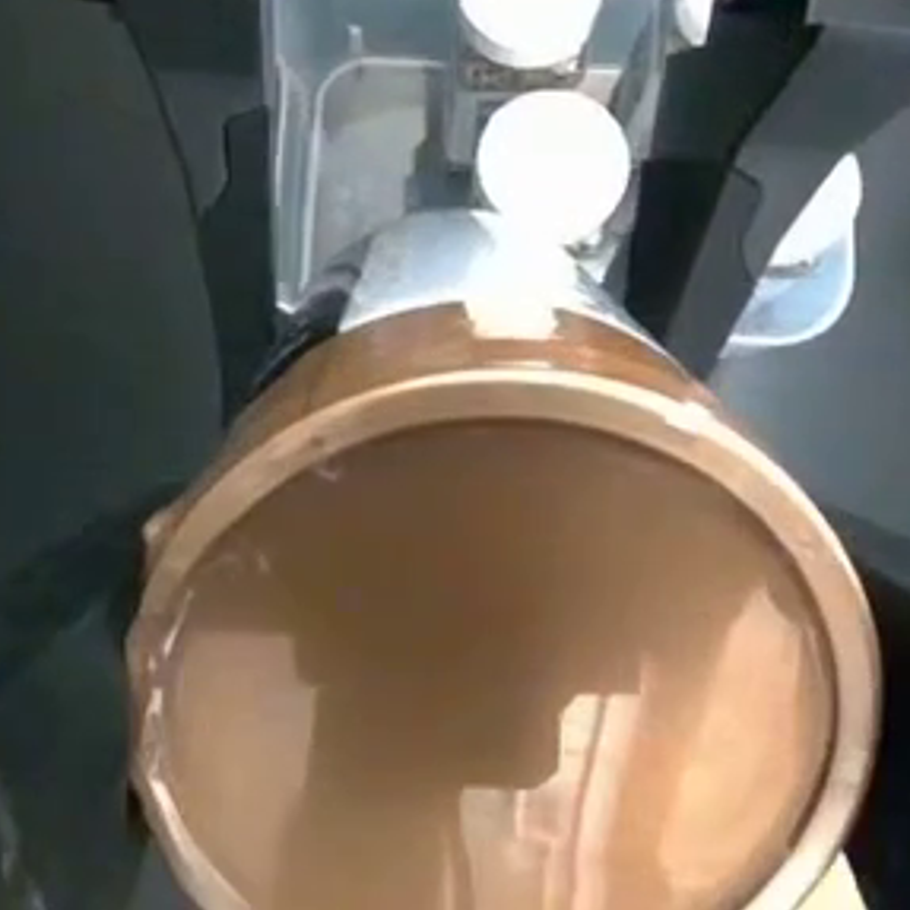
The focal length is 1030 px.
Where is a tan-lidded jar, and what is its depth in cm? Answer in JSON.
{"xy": [505, 635], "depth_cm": 7.6}
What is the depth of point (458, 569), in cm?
7.5
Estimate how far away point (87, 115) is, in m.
0.421
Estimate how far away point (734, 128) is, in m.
0.149
